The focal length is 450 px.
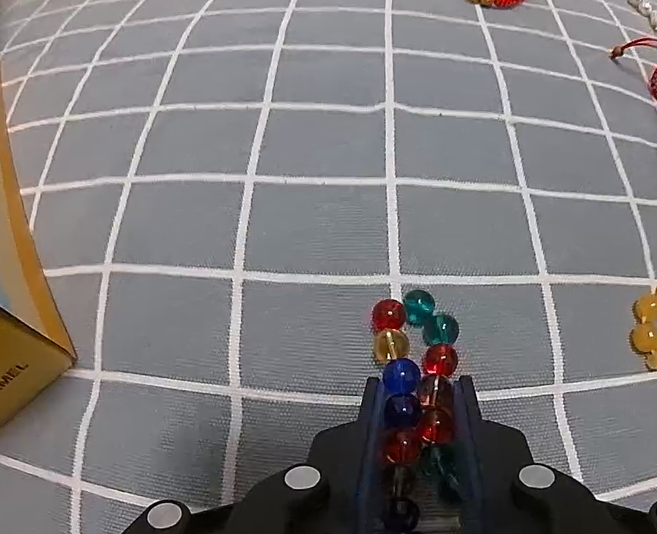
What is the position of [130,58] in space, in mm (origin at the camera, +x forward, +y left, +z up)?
(193, 103, 102)

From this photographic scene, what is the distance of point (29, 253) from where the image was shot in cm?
14.6

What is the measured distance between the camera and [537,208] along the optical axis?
0.15 metres

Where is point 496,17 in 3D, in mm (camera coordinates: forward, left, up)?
(206, -85, 138)

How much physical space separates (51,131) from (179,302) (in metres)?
0.12

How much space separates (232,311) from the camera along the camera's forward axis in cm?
13.5

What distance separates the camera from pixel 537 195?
151 mm

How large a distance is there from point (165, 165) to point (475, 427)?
14.0 centimetres

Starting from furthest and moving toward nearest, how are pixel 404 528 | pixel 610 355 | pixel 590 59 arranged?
pixel 590 59, pixel 610 355, pixel 404 528

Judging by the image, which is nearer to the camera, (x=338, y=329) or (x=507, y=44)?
(x=338, y=329)

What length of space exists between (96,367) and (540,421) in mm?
138

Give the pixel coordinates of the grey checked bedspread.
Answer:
(274, 99)

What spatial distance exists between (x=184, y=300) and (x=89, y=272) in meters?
0.04

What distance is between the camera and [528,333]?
128 mm

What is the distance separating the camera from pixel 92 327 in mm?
135

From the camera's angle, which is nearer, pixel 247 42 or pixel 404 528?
pixel 404 528

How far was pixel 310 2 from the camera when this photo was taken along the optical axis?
8.28 inches

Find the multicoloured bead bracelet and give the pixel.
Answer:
(418, 385)

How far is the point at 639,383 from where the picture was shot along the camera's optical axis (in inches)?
4.60
